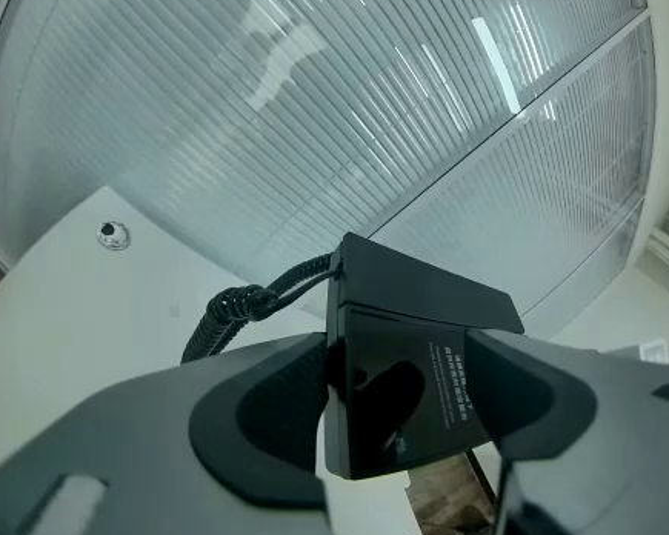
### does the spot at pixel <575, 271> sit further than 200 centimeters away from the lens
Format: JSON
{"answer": false}

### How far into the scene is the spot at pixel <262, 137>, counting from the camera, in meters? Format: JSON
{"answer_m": 0.391}

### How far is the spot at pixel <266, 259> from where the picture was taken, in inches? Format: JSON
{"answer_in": 22.9}

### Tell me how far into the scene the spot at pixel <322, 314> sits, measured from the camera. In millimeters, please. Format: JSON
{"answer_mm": 712}

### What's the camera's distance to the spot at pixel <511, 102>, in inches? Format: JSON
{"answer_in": 13.3}

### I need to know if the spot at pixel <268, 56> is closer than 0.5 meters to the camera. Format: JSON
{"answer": true}

